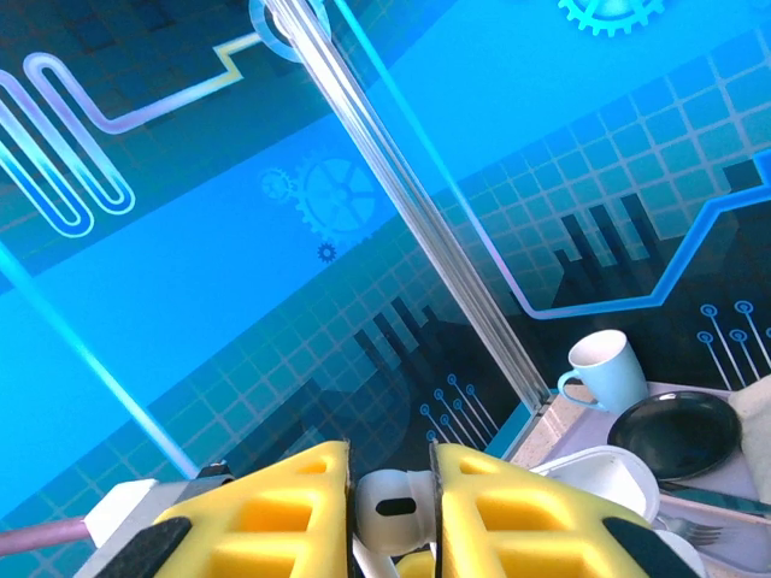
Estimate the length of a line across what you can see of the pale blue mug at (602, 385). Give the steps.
Real span ~ 11.4 cm
Edge pixels: (581, 340), (616, 413)
Apparent span = sqrt((616 - 581)**2 + (413 - 340)**2) = 81 px
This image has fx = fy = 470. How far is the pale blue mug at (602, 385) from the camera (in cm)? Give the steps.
Distance from the camera = focal length * real span / apparent span = 470 * 11.4 / 81 = 66.1 cm
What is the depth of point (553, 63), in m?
0.525
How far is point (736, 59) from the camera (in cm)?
41.6
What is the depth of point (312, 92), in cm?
73.2
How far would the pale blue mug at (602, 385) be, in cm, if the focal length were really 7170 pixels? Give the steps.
Distance from the camera = focal length * real span / apparent span = 7170 * 11.4 / 81 = 1009.1 cm
